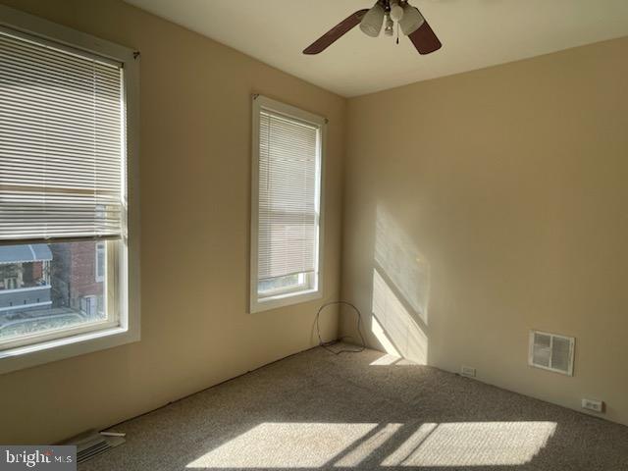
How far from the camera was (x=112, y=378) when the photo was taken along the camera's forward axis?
239 centimetres

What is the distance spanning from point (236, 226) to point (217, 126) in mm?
798

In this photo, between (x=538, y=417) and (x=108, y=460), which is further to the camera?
(x=538, y=417)

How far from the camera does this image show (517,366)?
304cm

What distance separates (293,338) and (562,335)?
2.27 m

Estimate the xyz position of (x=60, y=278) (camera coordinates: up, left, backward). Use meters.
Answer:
(-0.25, 1.50, -2.23)

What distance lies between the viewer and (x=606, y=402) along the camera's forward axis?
266 cm

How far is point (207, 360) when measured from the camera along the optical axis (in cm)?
295

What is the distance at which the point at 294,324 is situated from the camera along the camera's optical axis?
146 inches

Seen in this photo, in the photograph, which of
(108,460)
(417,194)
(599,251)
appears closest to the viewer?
(108,460)

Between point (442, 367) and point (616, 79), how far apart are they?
260 cm

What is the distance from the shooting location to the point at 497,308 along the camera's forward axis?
3121mm

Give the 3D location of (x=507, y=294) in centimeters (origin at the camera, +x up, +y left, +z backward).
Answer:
(-48, -158, -307)

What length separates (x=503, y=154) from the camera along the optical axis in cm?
306

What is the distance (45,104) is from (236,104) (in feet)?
4.36

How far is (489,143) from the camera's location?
313 centimetres

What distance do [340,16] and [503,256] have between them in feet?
7.23

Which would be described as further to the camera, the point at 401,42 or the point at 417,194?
the point at 417,194

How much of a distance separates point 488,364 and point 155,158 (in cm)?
309

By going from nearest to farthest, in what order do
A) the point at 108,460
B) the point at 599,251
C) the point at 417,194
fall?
the point at 108,460 < the point at 599,251 < the point at 417,194

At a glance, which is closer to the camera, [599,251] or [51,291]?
[51,291]

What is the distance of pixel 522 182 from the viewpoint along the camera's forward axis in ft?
9.74

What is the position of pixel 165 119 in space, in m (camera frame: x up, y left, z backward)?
(0.79, 1.02, -2.57)
